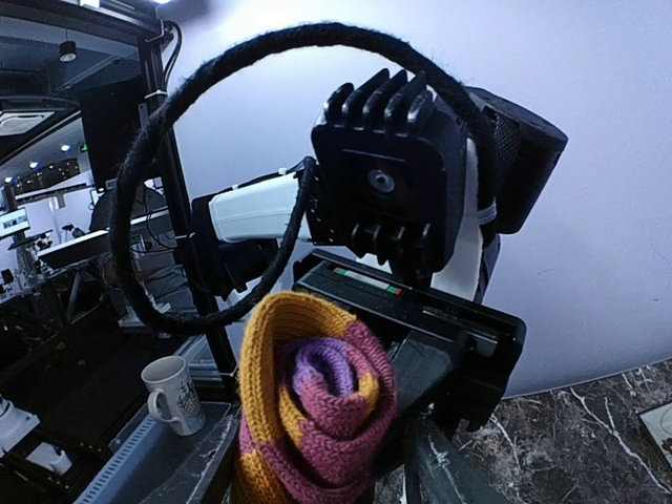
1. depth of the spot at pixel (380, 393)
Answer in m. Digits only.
0.083
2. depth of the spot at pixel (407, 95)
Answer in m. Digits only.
0.073
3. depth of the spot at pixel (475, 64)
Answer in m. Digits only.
0.457
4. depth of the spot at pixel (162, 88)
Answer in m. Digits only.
0.530
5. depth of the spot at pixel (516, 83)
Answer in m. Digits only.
0.452
